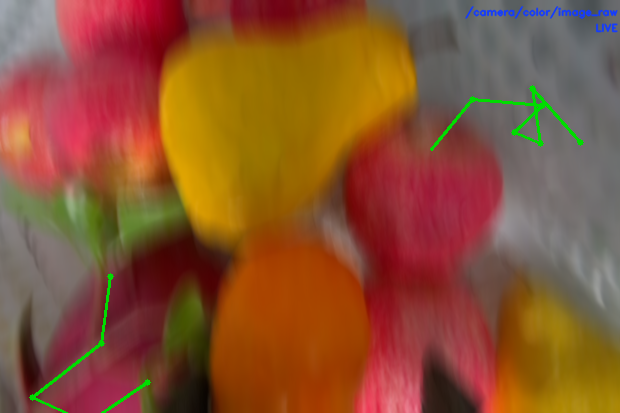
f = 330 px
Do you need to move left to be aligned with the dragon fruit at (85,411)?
Yes.
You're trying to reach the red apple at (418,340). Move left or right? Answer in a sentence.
To reach the red apple at (418,340), the hand has to go right.
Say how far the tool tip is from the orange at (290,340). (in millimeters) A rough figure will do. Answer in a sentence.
The separation between the fingertips and the orange at (290,340) measures 27 millimeters.
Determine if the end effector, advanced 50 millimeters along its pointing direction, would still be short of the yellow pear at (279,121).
No.
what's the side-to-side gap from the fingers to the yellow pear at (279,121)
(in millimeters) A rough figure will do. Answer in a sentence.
The side-to-side move that centers the gripper on the yellow pear at (279,121) is 7 millimeters left.
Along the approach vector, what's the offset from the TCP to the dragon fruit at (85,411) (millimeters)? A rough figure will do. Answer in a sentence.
The remaining forward travel before the fingers are even with the dragon fruit at (85,411) is 7 millimeters.
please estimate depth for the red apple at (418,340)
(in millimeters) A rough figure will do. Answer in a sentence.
The red apple at (418,340) has a depth from the camera of 108 millimeters.
